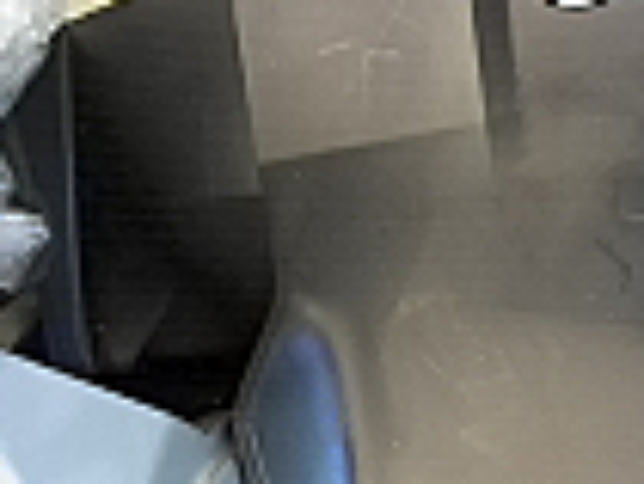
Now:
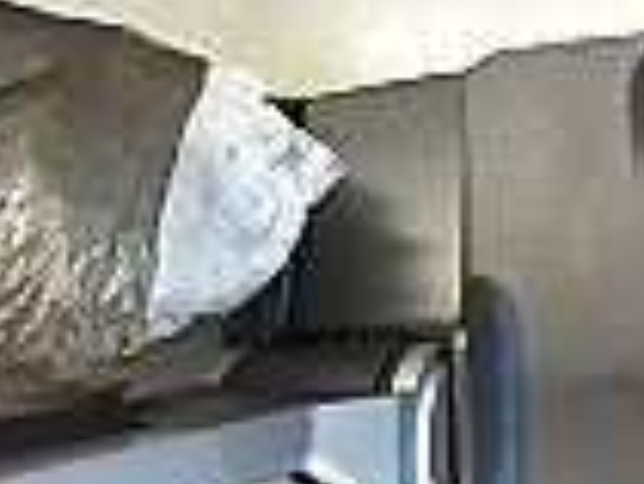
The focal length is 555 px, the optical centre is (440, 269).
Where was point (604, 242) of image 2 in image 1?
[454, 232]
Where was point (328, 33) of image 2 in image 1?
out of view
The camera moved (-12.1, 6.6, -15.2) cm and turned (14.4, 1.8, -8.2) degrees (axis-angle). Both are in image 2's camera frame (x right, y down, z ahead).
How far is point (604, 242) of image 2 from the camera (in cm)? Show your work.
In image 1: (454, 232)
Lens distortion: small
Corrected for the turn = (454, 232) rotated by (-14.4, -1.8, 8.2) degrees = (432, 373)
Parallax in x = 432 − 604 = -172 px
Pixels from centre = 432 − 440 = -8 px
Depth = (focal length × move right − pixels from centre × move ahead) ÷ parallax = (555 × (-12.1) − (-8) × (-15.2)) ÷ (-172) = (-6715.5 − 121.6) ÷ (-172) = -6837.1 ÷ (-172) = 39.8 cm
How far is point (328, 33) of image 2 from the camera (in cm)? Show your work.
In image 1: out of view, so can't triangulate
Depth by eye ≈ 80.1 cm
